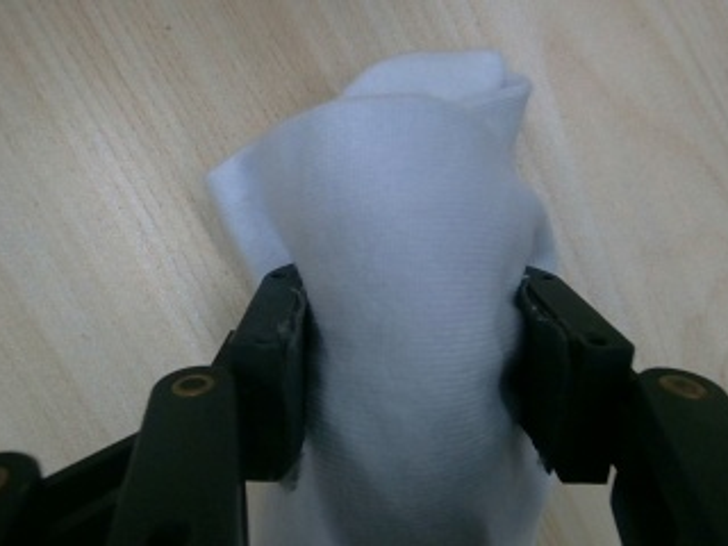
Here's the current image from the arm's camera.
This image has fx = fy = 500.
depth reading for the point at (x=608, y=153): 12 cm.
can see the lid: No.
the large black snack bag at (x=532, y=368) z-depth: Not in the image.
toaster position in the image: No toaster visible.
